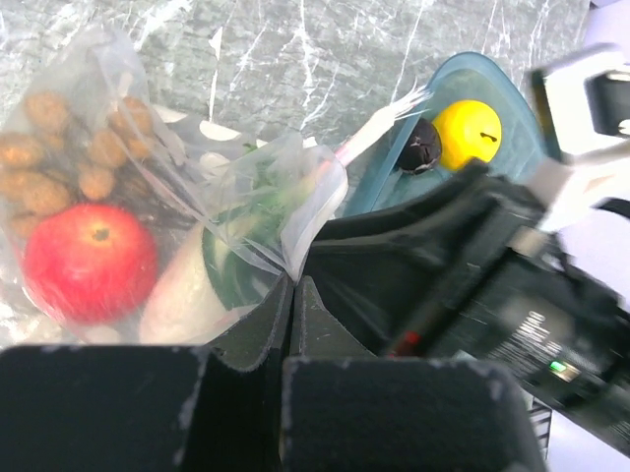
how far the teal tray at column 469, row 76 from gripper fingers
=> 36.5 centimeters
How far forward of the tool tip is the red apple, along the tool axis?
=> 6.4 centimeters
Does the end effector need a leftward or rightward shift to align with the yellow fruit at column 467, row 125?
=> Right
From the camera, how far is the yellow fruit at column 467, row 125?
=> 41.1 centimeters
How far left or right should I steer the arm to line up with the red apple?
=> 13.7 centimeters to the left
